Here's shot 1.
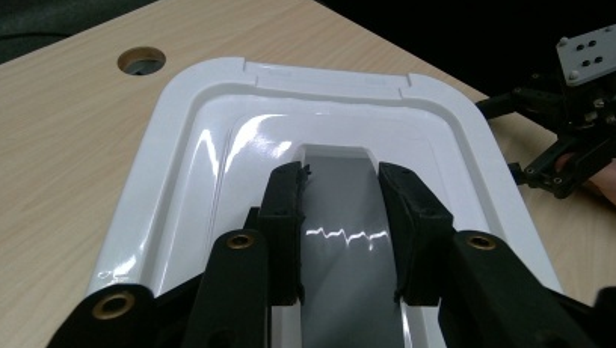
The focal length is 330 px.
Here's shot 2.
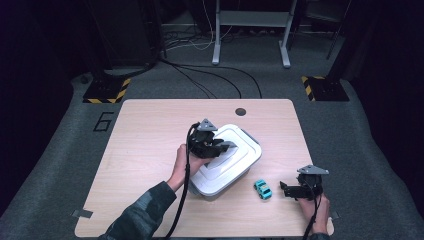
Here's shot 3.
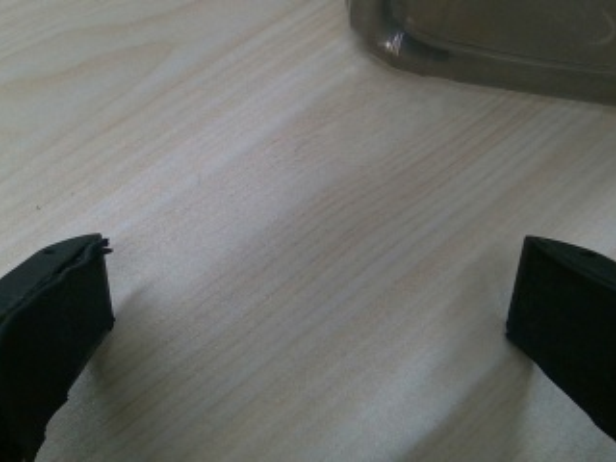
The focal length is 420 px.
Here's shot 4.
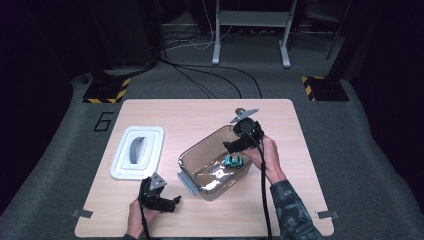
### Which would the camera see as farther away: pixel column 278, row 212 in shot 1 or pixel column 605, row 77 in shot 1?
pixel column 605, row 77 in shot 1

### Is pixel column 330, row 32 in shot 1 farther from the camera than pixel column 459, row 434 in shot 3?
yes

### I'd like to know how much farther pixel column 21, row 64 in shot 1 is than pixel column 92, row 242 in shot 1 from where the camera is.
92 mm

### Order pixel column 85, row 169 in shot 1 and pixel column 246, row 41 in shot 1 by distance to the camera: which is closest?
pixel column 85, row 169 in shot 1

